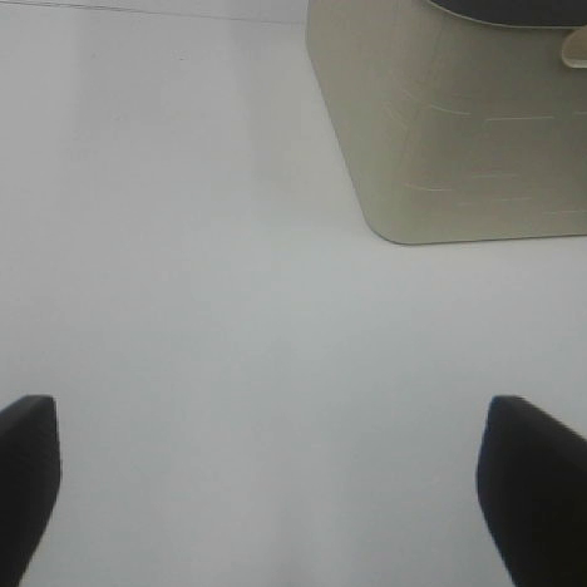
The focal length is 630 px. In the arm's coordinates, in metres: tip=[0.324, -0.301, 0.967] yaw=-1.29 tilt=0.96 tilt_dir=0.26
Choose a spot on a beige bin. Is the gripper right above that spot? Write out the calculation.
Beige bin: pixel (484, 126)
Where the gripper would land: below the picture
Gap right in the picture ≈ 0.140 m
Gap up in the picture ≈ 0.251 m
Picture right, in the arm's axes = (cos(yaw), sin(yaw)) = (cos(-1.29), sin(-1.29)) = (0.277, -0.961)
Picture up, in the arm's axes = (-sin(yaw), cos(yaw)) = (0.961, 0.277)
Move = gap right * picture right + gap up * picture up = 0.140 * (0.277, -0.961) + 0.251 * (0.961, 0.277) = (0.280, -0.065) m
New position = tip + move = (0.324, -0.301) + (0.280, -0.065) = (0.604, -0.366) m
Distance to move = sqrt(0.280^2 + (-0.065)^2) = 0.287 m
Lined up (within 0.02 m)? 0.287 >= 0.02, so no
